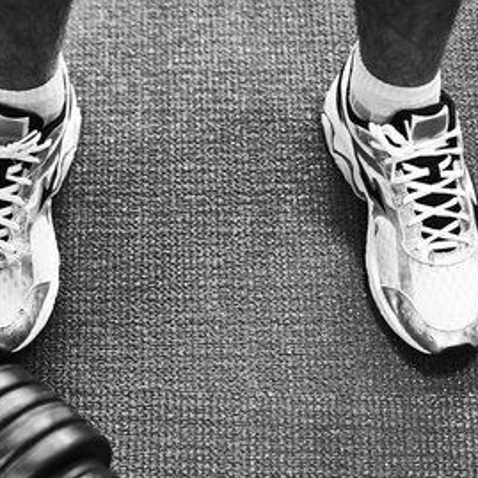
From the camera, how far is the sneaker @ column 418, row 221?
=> around 4.4ft
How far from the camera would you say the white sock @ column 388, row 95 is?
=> around 4.3ft
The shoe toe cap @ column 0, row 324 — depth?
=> around 4.4ft
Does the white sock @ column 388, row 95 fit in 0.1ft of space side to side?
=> no
